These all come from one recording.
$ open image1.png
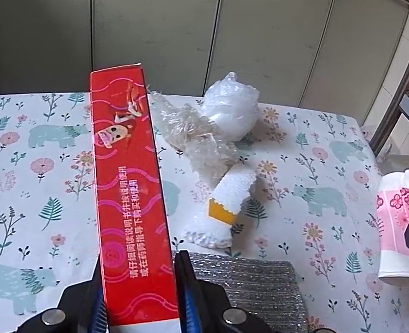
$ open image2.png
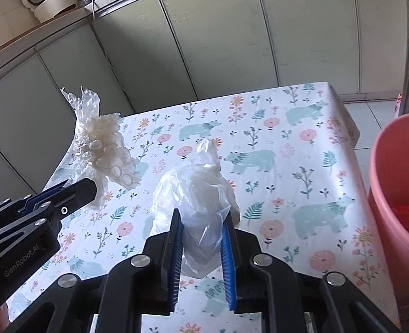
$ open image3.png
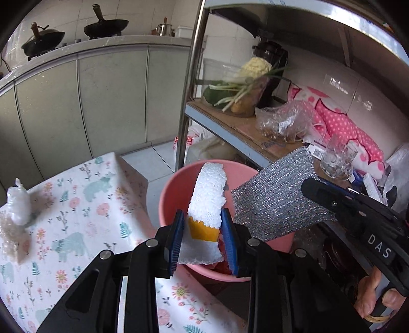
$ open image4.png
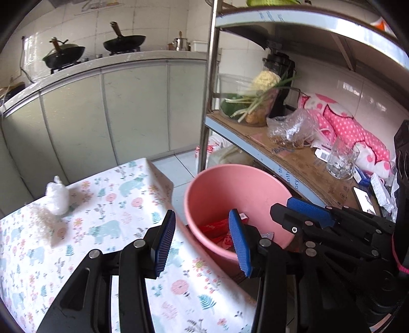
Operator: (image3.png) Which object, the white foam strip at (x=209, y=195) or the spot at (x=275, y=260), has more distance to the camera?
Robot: white foam strip at (x=209, y=195)
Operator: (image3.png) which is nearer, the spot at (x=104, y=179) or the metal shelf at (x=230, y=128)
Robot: spot at (x=104, y=179)
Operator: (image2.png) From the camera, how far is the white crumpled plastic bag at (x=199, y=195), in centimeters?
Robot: 11.6
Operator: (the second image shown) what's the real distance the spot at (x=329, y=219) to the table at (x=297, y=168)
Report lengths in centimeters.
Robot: 7.7
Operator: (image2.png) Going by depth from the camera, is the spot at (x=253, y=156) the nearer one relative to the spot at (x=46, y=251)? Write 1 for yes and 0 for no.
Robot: 0
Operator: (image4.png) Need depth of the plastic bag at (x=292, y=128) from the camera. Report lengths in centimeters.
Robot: 34.8
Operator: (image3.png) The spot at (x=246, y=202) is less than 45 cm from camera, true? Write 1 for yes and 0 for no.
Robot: 1
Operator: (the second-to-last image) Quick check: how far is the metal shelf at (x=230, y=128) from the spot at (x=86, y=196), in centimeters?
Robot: 35.7
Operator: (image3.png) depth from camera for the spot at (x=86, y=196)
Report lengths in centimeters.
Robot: 20.5
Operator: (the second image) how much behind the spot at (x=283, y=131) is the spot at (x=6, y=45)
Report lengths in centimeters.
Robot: 22.1
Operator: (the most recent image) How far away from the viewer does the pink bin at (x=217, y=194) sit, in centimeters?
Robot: 38.3
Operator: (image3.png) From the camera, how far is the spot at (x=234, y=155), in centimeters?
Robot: 60.1
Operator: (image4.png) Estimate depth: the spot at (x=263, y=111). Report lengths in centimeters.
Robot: 46.7
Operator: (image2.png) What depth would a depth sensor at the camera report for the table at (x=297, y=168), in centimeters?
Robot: 26.8
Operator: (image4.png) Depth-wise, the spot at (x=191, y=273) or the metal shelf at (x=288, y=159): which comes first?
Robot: spot at (x=191, y=273)
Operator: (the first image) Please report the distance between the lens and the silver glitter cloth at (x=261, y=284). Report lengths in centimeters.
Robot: 20.7
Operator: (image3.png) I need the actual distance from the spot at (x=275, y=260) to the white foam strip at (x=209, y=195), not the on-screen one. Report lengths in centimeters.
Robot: 7.6
